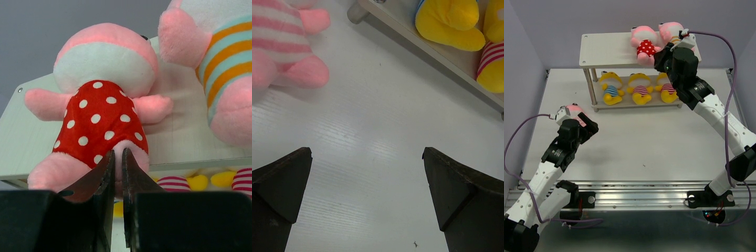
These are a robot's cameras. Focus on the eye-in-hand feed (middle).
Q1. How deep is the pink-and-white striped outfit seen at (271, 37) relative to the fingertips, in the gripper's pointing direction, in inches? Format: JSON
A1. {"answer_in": 4}

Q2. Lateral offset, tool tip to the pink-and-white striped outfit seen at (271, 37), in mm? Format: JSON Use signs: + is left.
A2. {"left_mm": 90}

